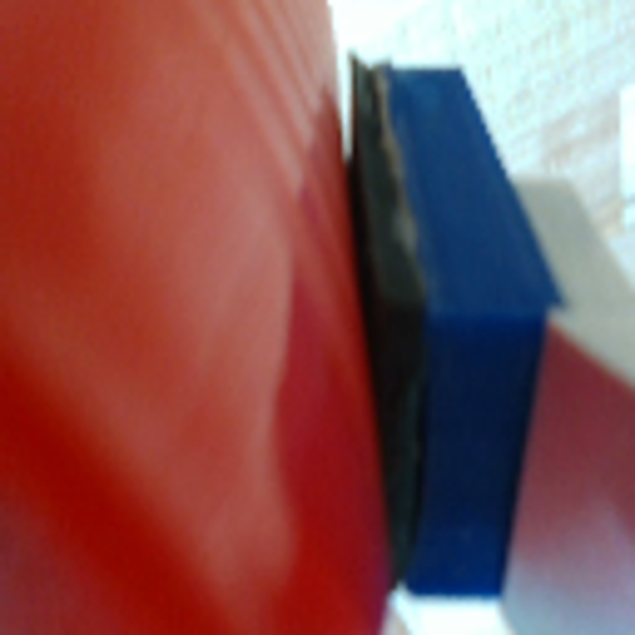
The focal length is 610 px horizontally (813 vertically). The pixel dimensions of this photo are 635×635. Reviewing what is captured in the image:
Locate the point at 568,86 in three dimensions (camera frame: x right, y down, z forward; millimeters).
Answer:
(70, -48, 172)

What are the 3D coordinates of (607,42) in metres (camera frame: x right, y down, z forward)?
(0.079, -0.056, 0.169)

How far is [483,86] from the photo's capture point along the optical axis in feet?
0.561

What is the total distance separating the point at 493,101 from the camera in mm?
173

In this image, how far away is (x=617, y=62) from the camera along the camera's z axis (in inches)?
6.71

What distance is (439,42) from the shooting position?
16.6cm

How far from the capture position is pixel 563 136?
178 mm

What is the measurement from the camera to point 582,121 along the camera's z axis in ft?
0.579

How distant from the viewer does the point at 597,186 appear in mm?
184

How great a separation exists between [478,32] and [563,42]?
24 mm

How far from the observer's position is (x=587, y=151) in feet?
0.591

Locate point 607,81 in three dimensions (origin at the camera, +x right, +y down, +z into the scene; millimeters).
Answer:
(81, -49, 173)

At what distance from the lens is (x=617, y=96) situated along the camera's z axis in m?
0.174
